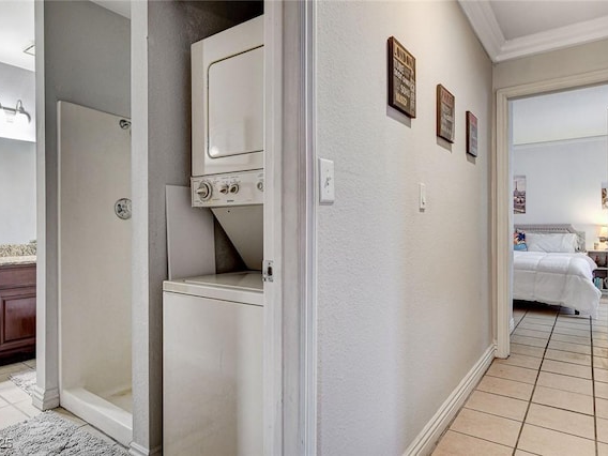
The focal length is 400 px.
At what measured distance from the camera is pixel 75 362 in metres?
2.36

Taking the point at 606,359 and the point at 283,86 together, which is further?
the point at 606,359

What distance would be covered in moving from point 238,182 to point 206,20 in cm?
90

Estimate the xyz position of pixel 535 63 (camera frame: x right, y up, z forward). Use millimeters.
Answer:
(1783, 1265, 3142)

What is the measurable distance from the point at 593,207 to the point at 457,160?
582 cm

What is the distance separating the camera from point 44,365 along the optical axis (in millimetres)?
2282

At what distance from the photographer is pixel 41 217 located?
2.32 m

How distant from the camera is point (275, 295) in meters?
1.13

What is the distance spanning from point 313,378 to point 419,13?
1.63 m

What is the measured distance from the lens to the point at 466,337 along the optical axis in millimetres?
2516

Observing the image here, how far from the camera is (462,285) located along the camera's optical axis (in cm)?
245

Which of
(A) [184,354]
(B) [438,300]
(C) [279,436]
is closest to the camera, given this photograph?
(C) [279,436]

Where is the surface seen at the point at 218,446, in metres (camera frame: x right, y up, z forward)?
(-0.30, -0.76, 1.39)

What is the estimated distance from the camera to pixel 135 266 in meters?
1.70

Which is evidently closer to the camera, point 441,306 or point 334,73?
point 334,73

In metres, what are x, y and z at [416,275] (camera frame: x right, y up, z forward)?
(0.50, -0.21, 1.78)

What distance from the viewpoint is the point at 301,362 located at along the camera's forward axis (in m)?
1.08

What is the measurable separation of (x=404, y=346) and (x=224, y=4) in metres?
1.82

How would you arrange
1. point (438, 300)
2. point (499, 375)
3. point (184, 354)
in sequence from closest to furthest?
point (184, 354), point (438, 300), point (499, 375)

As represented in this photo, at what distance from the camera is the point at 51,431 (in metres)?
2.01

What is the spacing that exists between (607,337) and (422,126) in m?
3.39

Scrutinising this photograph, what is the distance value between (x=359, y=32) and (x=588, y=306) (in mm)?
4563

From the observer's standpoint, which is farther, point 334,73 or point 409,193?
point 409,193
